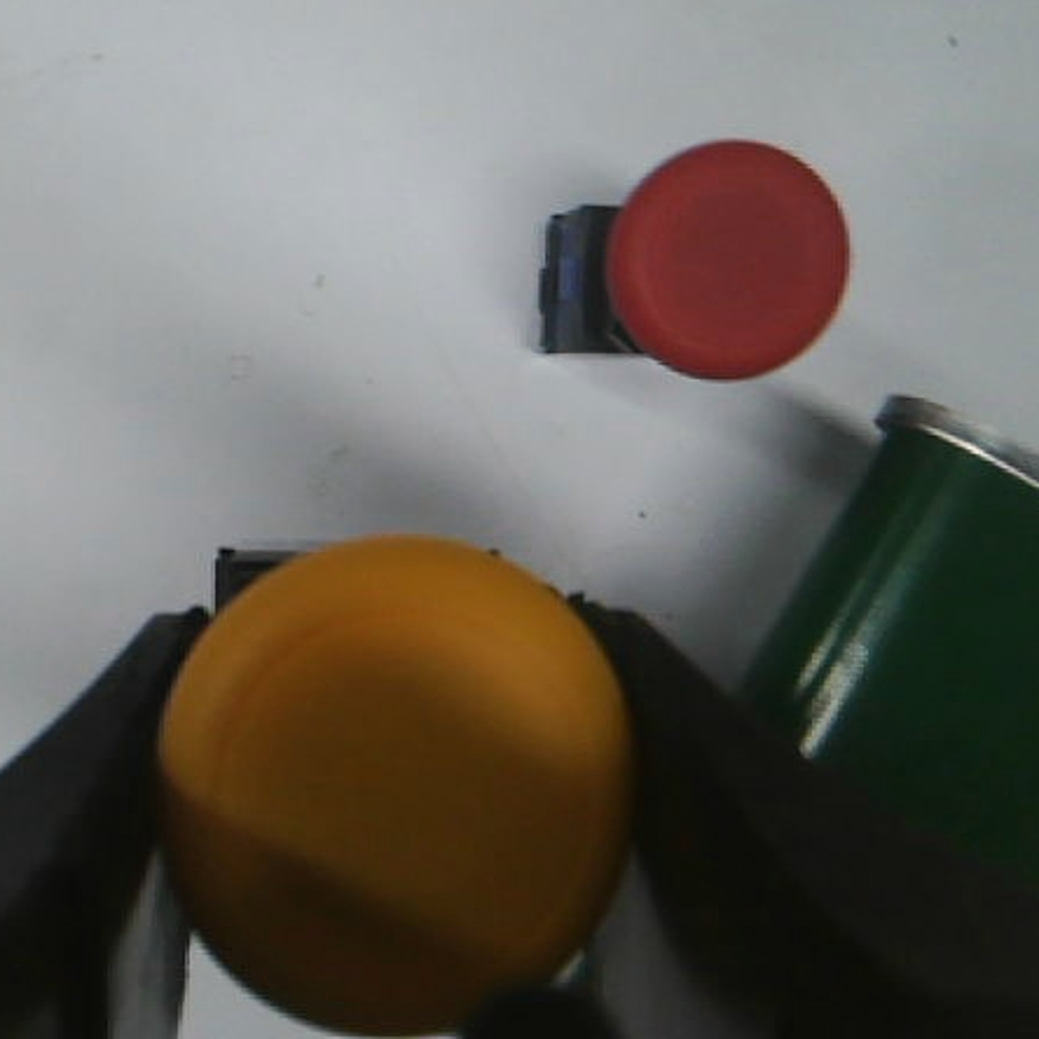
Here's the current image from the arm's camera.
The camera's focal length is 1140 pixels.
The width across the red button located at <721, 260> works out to 0.036 metres.
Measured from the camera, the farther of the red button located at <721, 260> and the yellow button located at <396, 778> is the red button.
